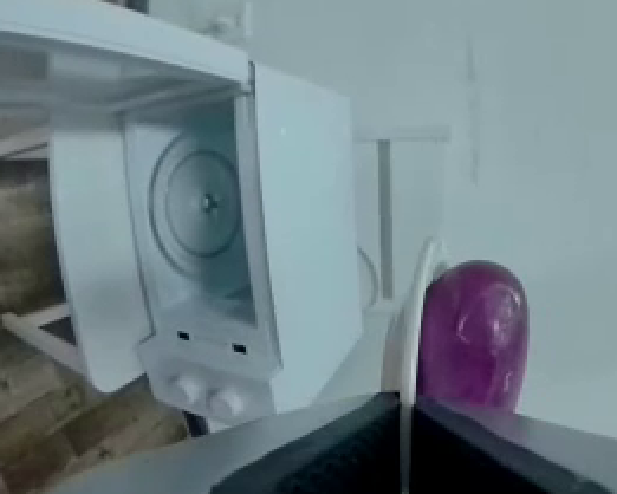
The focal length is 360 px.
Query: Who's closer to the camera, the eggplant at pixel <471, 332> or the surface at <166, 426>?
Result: The eggplant at pixel <471, 332>
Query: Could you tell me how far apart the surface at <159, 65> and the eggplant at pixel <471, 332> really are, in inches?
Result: Roughly 11.6 inches
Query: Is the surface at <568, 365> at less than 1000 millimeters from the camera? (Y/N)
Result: Y
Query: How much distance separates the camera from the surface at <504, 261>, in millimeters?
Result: Roughly 589 millimeters
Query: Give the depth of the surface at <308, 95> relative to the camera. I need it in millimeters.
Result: Roughly 457 millimeters
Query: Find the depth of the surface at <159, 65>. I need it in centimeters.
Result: Roughly 26.9 centimeters
